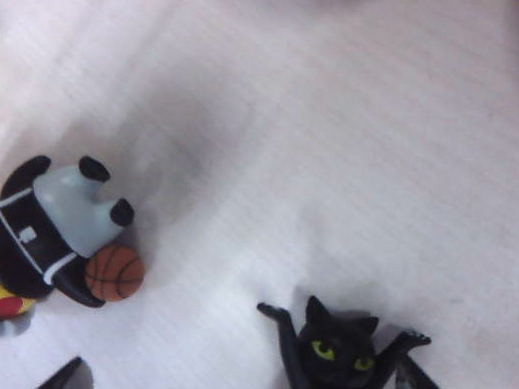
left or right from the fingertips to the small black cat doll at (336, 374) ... Right.
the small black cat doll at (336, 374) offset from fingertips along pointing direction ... 0.5 cm.
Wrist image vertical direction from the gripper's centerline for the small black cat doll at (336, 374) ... Down.
